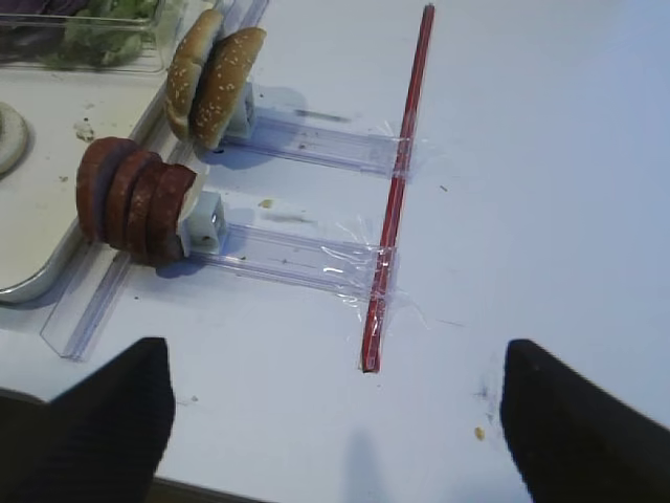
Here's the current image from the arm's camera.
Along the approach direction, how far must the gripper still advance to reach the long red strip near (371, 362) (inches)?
6.0
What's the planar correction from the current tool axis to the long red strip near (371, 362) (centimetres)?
right 2.1, then down 10.5
